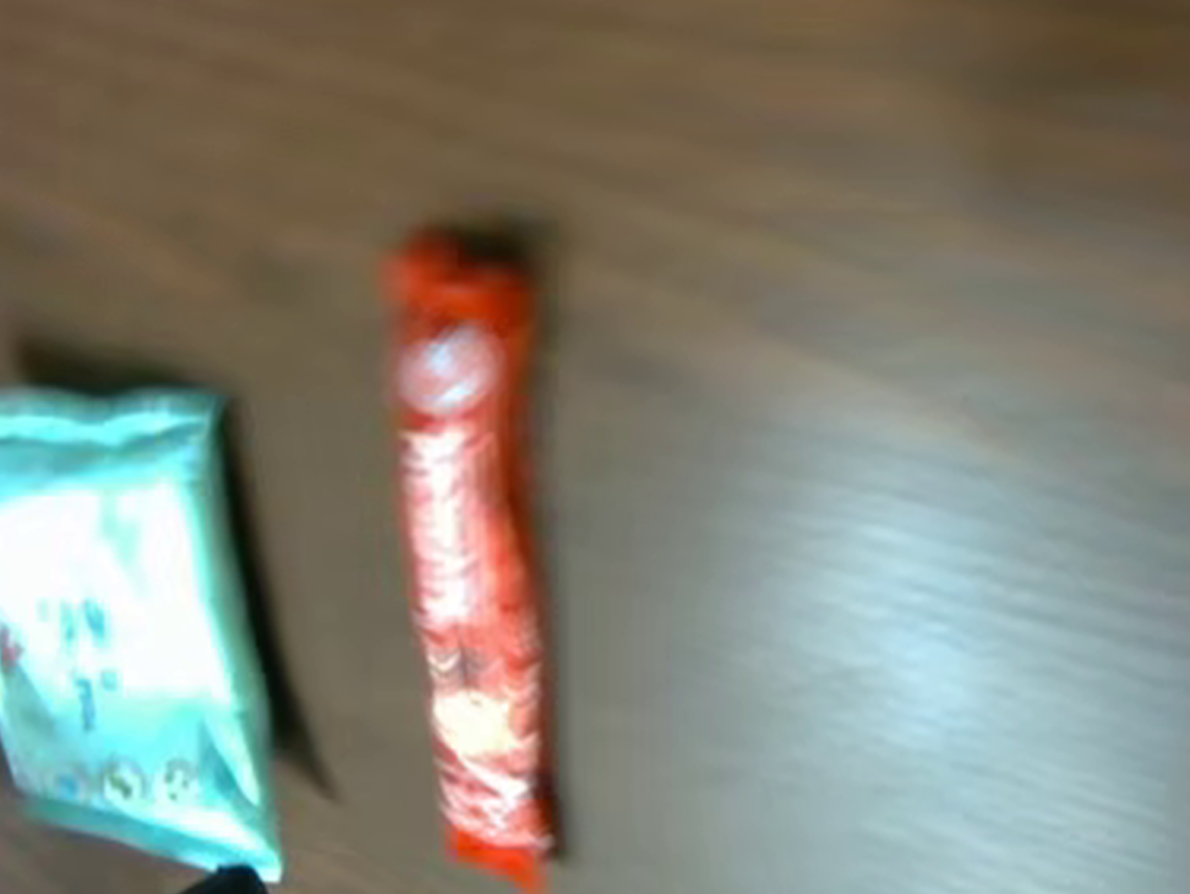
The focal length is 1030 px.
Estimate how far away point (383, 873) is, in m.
0.290
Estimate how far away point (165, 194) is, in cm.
22.4
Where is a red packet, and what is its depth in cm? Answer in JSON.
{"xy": [462, 292], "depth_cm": 19.1}
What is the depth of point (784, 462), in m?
0.188
